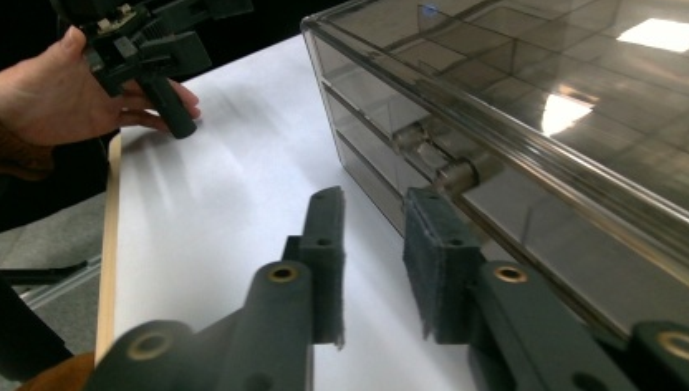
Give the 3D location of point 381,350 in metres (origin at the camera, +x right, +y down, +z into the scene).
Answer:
(0.017, 0.072, 0.166)

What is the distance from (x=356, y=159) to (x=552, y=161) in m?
0.151

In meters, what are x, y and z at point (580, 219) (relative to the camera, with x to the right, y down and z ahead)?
(0.046, 0.005, 0.069)

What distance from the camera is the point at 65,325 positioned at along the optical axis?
114.2 centimetres

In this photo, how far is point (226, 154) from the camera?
1.020 ft

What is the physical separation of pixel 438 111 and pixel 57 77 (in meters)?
0.300

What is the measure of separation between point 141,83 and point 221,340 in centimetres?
31.7

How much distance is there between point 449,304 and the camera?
0.073 metres

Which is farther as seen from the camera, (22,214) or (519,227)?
(22,214)

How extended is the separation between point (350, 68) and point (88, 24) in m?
0.231

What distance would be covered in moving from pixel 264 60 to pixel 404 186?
335mm

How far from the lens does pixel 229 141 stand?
1.066 ft

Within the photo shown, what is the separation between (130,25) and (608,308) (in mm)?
330

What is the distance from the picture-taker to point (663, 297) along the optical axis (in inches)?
2.42

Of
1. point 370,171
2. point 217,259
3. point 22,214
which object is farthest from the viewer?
point 22,214

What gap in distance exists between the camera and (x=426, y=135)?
0.114 m

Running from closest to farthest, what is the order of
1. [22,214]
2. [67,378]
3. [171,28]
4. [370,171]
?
[370,171] → [171,28] → [67,378] → [22,214]

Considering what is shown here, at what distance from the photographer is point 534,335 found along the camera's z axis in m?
0.052

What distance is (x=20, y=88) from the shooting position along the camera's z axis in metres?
0.263

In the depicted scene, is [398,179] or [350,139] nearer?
[398,179]

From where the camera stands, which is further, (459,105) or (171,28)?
(171,28)

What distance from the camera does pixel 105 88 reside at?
0.235m

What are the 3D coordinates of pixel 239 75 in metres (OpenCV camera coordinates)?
(-0.124, -0.141, 0.421)
